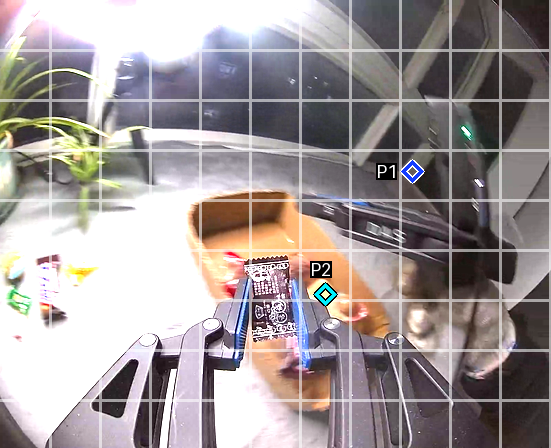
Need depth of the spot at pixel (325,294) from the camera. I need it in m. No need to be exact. 0.25 meters
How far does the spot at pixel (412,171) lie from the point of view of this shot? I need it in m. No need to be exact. 1.19 meters
